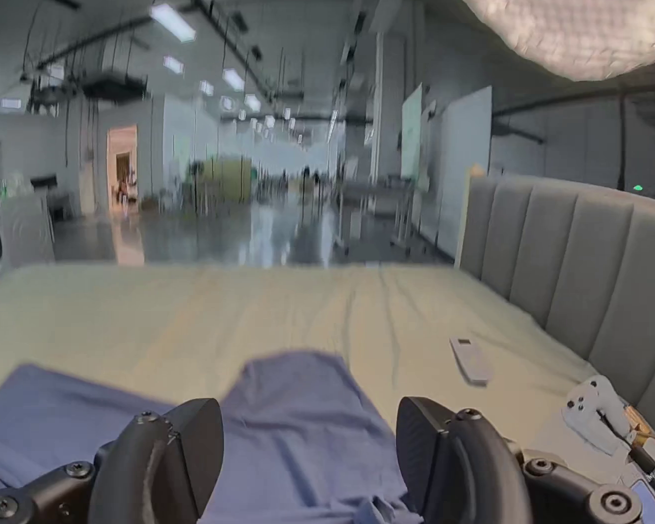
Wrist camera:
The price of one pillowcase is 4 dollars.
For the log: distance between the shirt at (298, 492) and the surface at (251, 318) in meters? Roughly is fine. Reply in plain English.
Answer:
Just about 0.4 m.
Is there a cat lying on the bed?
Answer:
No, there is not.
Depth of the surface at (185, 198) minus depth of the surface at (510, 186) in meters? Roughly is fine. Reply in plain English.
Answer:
by 5.1 m
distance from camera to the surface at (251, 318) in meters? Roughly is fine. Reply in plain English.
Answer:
It's 0.6 m away.
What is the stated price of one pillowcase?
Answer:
The stated price of one pillowcase is 4 dollars.
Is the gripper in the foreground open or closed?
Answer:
The gripper is open.
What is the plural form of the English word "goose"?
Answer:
The plural form of "goose" is "geese".
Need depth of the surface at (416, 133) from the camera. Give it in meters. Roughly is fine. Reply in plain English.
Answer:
3.6 m, roughly.
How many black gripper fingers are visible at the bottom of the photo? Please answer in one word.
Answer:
Two
